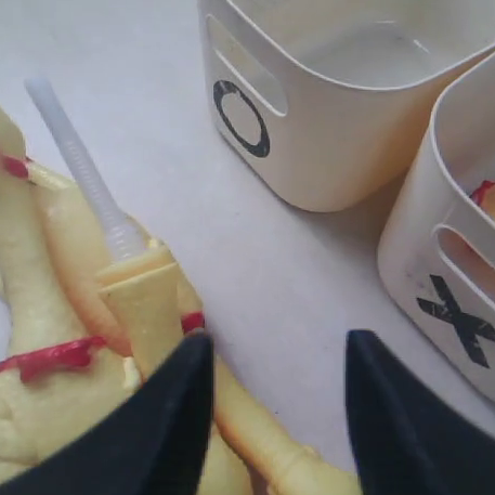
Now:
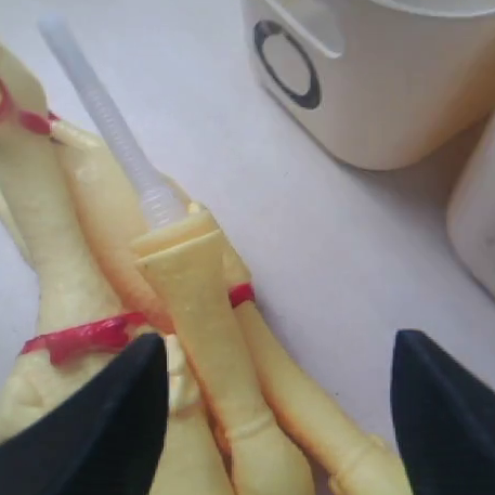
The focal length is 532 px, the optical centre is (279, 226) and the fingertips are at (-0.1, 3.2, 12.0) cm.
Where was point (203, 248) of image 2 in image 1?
[160, 279]
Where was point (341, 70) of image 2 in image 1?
[286, 127]
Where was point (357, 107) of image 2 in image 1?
[300, 158]
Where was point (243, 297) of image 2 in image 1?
[194, 324]
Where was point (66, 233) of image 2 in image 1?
[38, 265]
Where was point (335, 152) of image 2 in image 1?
[282, 195]
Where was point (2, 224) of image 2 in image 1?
out of view
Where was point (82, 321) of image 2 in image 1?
[50, 343]
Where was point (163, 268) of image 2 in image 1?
[124, 295]
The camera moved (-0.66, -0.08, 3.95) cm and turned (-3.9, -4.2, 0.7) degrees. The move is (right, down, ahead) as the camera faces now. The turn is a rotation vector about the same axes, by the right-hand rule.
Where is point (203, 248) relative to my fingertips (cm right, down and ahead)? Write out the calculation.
Match in image 1: (160, 279)
Lens distortion: small
Corrected for the turn = (160, 279) rotated by (3.9, 4.2, -0.7) degrees = (201, 243)
Parallax in y = 243 - 248 = -5 px, too small to triangulate
Estimated depth: about 21.6 cm
Right of the camera = (x - centre x) * depth / focal length = (203 - 279) * 21.6 / 532 = -3.1 cm
Down from the camera = (y - centre y) * depth / focal length = (248 - 226) * 21.6 / 532 = 0.9 cm
Offset = (right, down, depth) - fingertips = (-3.1, 0.9, 21.6) - (-0.1, 3.2, 12.0) = (-3.0, -2.3, 9.6) cm
Would closing now pinch that exact spot? no
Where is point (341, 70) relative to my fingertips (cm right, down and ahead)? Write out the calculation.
Match in image 1: (286, 127)
Lens distortion: small
Corrected for the turn = (286, 127) rotated by (3.9, 4.2, -0.7) degrees = (324, 88)
Parallax in y = 88 - 70 = 18 px
Pixels from centre = 88 - 226 = -138 px
Depth = (focal length * move down - pixels from centre * move ahead) / parallax = (532 * (-0.08) - (-138) * 3.95) / 18 = (-42.56 - (-545.1)) / 18 = 502.54 / 18 = 27.9 cm
Right of the camera = (x - centre x) * depth / focal length = (341 - 279) * 27.9 / 532 = 3.3 cm
Down from the camera = (y - centre y) * depth / focal length = (70 - 226) * 27.9 / 532 = -8.2 cm
Offset = (right, down, depth) - fingertips = (3.3, -8.2, 27.9) - (-0.1, 3.2, 12.0) = (3.4, -11.4, 15.9) cm
Would closing now pinch that exact spot? no
